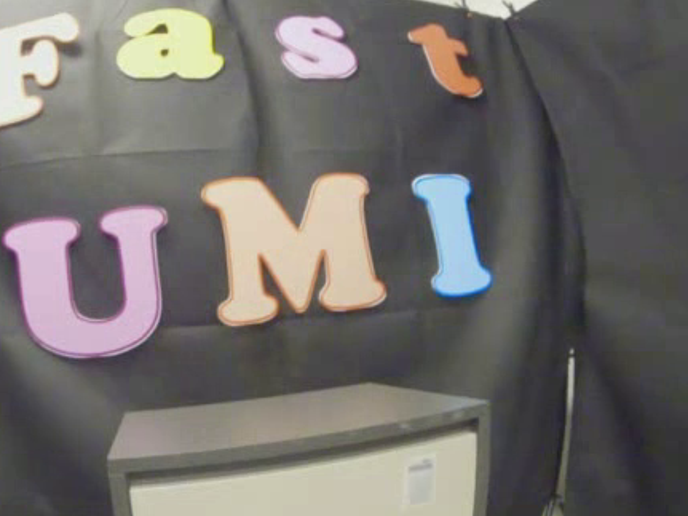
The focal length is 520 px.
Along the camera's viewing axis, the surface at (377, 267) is 102 centimetres out.
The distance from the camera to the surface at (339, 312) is 97 centimetres.
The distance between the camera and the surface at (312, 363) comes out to 94 centimetres.
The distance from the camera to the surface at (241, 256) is 90 centimetres.
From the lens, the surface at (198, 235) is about 90 centimetres away.
